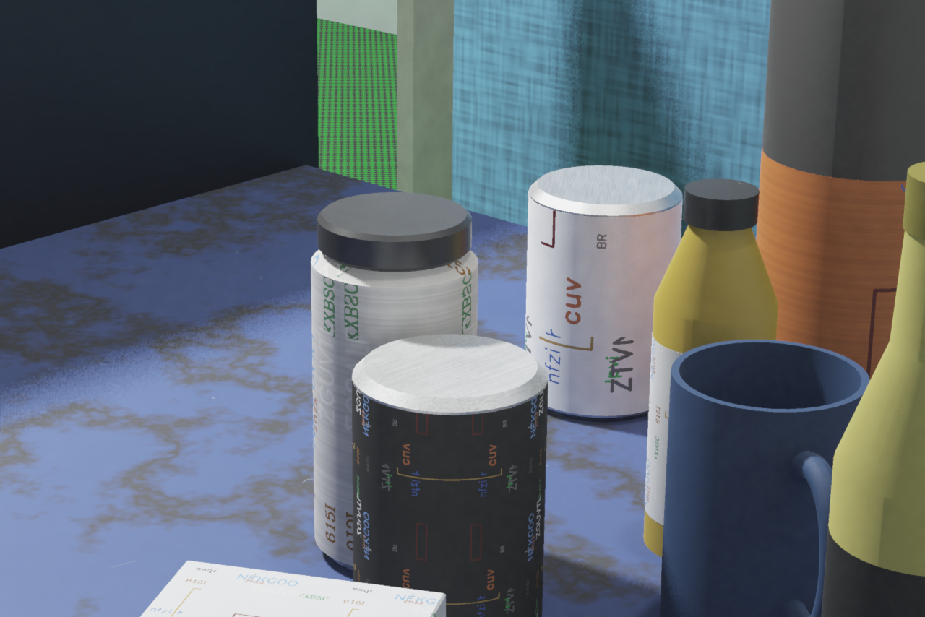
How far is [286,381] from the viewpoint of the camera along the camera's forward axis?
1095 millimetres

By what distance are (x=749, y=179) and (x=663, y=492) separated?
55.9 cm

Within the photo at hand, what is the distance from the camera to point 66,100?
1.298m

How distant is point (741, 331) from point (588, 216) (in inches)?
6.29

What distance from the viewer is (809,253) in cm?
91.5

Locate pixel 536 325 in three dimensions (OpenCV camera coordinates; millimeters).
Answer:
(36, 8, 1048)

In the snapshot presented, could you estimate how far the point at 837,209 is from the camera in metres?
0.902

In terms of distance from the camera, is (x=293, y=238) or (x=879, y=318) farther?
(x=293, y=238)

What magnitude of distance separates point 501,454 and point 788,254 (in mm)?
194

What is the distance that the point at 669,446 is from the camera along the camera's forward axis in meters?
0.823

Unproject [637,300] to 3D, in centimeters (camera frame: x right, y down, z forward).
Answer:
(8.3, -0.4, 102.7)

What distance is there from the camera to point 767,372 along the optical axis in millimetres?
853

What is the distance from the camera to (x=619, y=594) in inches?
34.65

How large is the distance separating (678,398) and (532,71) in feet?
2.464

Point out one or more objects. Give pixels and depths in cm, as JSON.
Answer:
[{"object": "mug", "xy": [752, 477], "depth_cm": 79.2}]

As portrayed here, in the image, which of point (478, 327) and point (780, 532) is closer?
point (780, 532)

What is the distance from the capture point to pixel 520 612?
825mm

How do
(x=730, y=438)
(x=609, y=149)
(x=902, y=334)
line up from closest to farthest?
1. (x=902, y=334)
2. (x=730, y=438)
3. (x=609, y=149)
